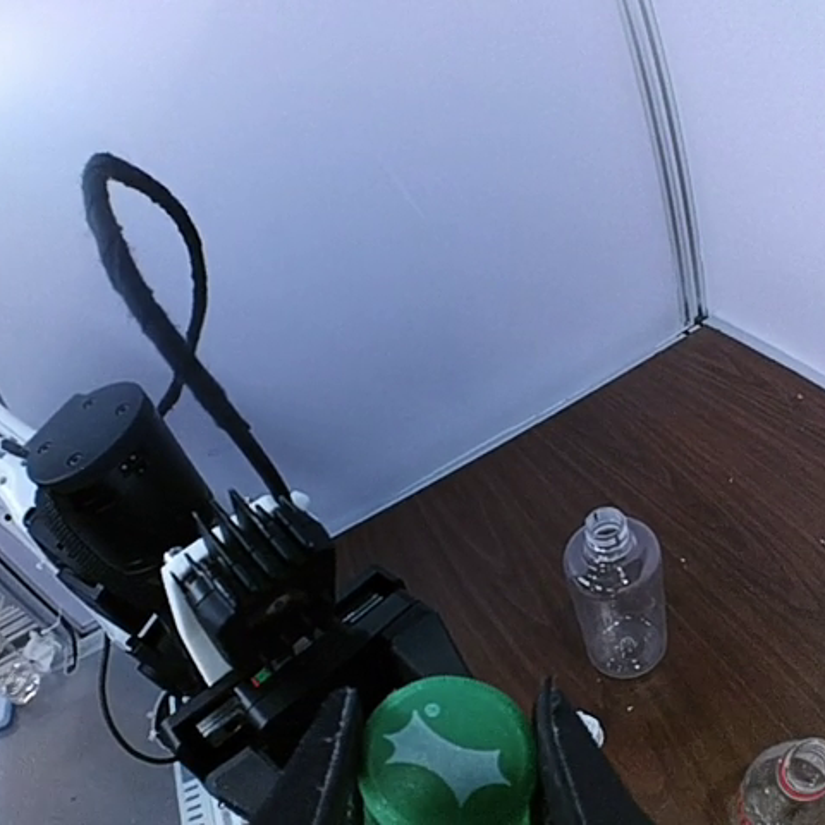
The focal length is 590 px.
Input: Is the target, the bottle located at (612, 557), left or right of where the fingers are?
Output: right
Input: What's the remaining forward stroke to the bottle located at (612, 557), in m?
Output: 0.225 metres
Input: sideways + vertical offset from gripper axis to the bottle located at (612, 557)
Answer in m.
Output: right 0.111 metres; down 0.143 metres
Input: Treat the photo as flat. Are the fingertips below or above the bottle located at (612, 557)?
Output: below
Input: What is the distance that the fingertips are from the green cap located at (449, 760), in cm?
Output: 1.6 centimetres
